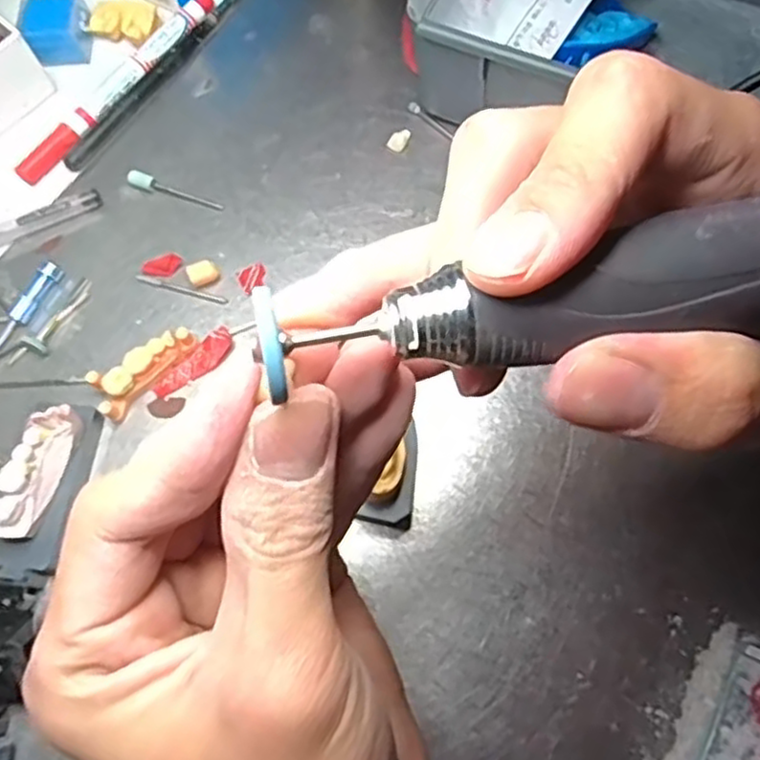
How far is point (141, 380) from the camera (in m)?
0.293
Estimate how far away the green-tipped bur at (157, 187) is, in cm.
33.9
